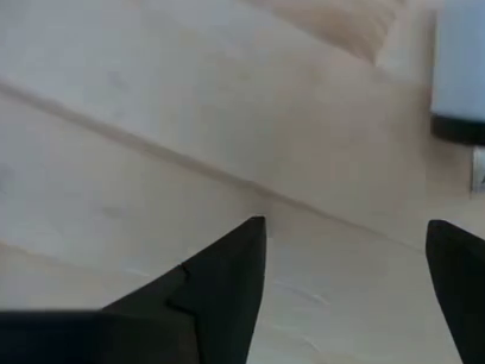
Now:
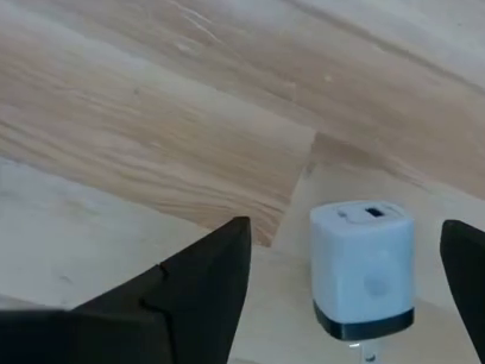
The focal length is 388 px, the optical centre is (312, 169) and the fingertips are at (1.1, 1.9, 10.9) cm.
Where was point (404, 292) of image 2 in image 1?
out of view
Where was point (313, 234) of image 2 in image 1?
[440, 33]
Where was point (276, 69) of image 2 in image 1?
out of view
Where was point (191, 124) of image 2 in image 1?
out of view
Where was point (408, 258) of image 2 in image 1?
out of view
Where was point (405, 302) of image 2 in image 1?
out of view
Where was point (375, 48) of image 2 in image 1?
out of view
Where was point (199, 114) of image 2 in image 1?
out of view
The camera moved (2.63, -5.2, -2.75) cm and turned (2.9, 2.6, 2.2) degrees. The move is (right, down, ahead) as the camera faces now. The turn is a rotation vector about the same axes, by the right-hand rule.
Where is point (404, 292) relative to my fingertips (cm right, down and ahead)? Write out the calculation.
In image 1: out of view, so can't triangulate
Depth ~ 11.1 cm
Right of the camera = (x - centre x) * depth / focal length = (404 - 312) * 11.1 / 388 = 2.6 cm
Down from the camera = (y - centre y) * depth / focal length = (292 - 169) * 11.1 / 388 = 3.5 cm
From the fingertips = (right, down, depth) - fingertips = (2.6, 3.5, 11.1) - (1.1, 1.9, 10.9) = (1.5, 1.6, 0.2) cm
Would closing now pinch that exact spot? maybe
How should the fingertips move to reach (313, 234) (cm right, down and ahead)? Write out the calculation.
In image 1: (440, 33)
Lens distortion: small
Corrected for the turn = (440, 33) rotated by (-2.9, -2.6, -2.2) degrees = (414, 52)
Parallax in y = 52 - 234 = -182 px
Pixels from centre = 52 - 169 = -117 px
Depth = (focal length * move down - pixels from centre * move ahead) / parallax = (388 * (-5.2) - (-117) * (-2.75)) / (-182) = (-2017.6 - 321.75) / (-182) = -2339.35 / (-182) = 12.9 cm
Right of the camera = (x - centre x) * depth / focal length = (313 - 312) * 12.9 / 388 = 0.0 cm
Down from the camera = (y - centre y) * depth / focal length = (234 - 169) * 12.9 / 388 = 2.2 cm
From the fingertips = (right, down, depth) - fingertips = (0.0, 2.2, 12.9) - (1.1, 1.9, 10.9) = (-1.1, 0.3, 2.0) cm
Would closing now pinch that exact spot? no
